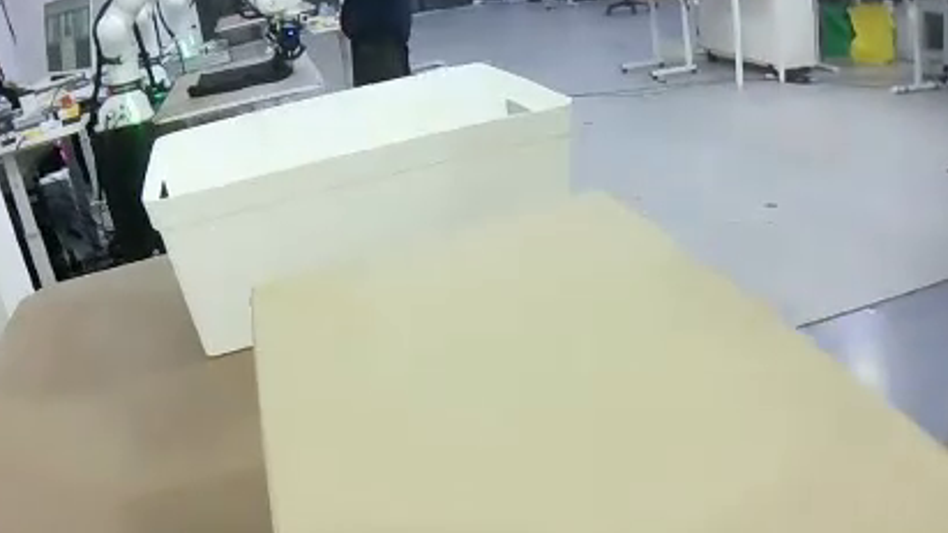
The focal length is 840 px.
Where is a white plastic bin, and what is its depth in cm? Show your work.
Pixel: (363, 185)
Endpoints: (172, 255), (570, 103)
Size in pixels = √((570 - 172)² + (255 - 103)²) = 426 px
Actual size ≈ 33.4 cm
Distance = focal length · actual size / size in pixels = 840 · 33.4 / 426 = 65.9 cm
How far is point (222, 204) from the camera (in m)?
0.61
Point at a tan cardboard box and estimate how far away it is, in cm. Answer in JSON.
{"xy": [593, 439], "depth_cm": 29.7}
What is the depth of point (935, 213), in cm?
290.7
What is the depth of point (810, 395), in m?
0.29
